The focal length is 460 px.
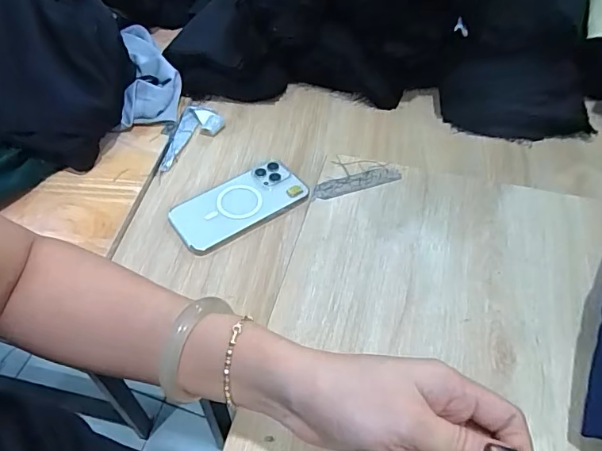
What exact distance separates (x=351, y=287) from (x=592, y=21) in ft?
1.451

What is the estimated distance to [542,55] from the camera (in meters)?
0.607

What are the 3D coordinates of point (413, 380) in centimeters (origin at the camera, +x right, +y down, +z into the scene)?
(5.8, 8.3, 26.0)

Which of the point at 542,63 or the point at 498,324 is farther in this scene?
the point at 542,63

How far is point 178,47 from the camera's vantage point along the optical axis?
69.0cm

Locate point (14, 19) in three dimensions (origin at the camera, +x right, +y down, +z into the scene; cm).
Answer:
(-38.7, -27.9, 56.5)

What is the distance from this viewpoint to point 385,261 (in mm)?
463

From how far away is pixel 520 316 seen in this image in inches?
16.83

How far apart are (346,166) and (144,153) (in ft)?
0.887

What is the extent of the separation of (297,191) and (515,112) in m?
0.308

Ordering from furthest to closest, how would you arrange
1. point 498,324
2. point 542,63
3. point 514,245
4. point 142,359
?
1. point 542,63
2. point 514,245
3. point 498,324
4. point 142,359

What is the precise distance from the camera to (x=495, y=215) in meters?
0.500

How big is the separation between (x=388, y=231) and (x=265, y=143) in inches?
9.26

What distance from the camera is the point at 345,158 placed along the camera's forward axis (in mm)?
551

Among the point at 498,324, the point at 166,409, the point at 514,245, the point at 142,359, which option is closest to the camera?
the point at 142,359

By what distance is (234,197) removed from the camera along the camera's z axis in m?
0.552

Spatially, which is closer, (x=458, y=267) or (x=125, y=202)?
(x=458, y=267)

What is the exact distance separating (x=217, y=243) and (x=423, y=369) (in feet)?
0.969

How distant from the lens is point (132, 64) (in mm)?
664

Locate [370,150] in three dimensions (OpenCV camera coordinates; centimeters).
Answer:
(9.1, -10.3, 64.7)

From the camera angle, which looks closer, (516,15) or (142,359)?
(142,359)

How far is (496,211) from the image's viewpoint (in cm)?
50.5

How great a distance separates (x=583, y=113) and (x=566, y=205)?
0.626 feet
